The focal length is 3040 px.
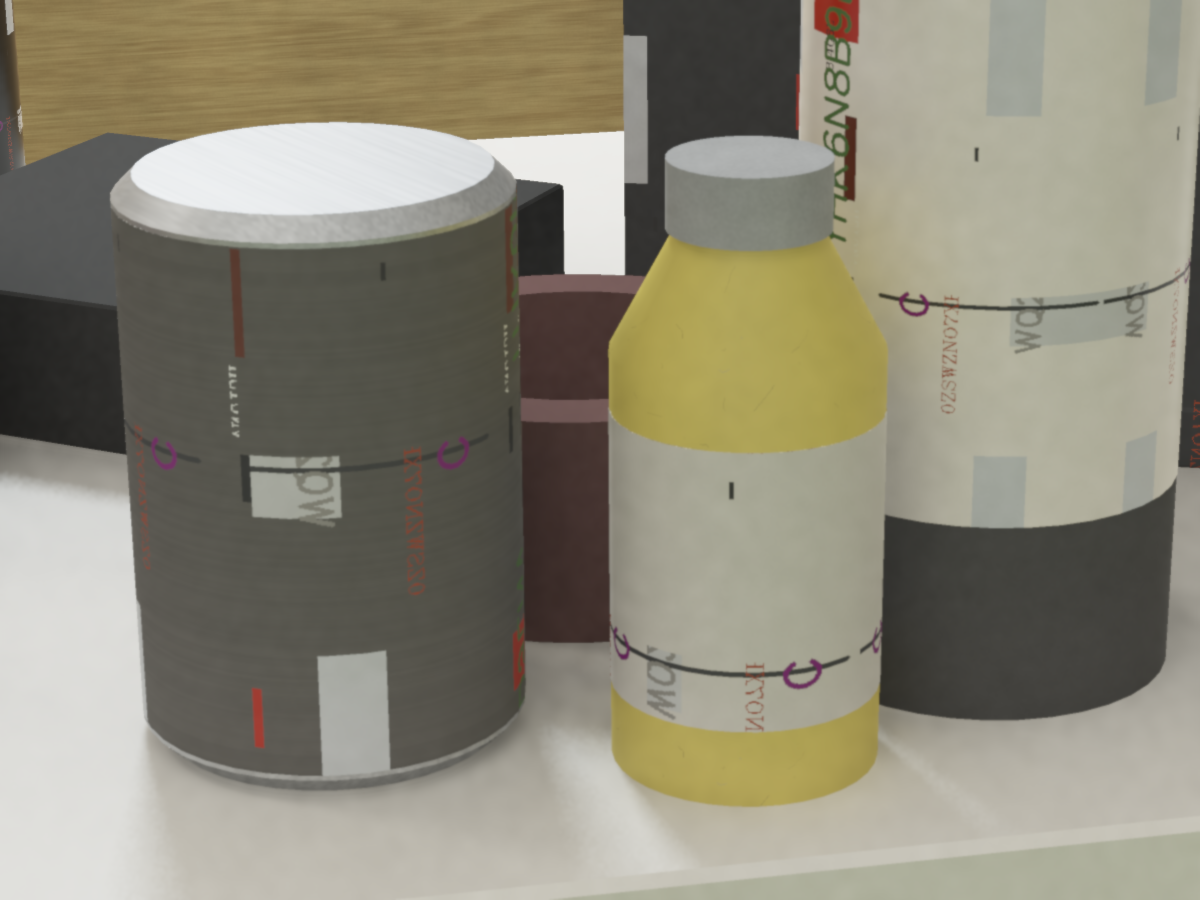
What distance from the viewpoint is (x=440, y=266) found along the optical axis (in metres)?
0.532

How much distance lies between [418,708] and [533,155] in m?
0.467

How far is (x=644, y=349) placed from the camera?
53.6 cm

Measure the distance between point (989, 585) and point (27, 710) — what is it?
18.9cm

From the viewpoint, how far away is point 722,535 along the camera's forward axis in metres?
0.536

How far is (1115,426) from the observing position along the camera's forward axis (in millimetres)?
572

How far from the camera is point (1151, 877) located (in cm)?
54.8

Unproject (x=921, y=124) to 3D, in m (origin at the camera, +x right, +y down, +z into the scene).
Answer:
(0.058, -0.059, 0.551)

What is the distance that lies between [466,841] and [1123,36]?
18.6 cm

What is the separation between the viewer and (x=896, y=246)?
562mm

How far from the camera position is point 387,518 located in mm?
541

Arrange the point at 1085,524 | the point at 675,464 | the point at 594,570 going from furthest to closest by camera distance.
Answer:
the point at 594,570
the point at 1085,524
the point at 675,464

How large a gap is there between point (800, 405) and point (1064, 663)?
0.304 ft

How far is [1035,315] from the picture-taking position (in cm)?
55.9

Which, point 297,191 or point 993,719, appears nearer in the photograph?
point 297,191

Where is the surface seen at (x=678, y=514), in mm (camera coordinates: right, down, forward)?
(14, 11, 537)

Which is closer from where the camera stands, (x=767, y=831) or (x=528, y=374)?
(x=767, y=831)
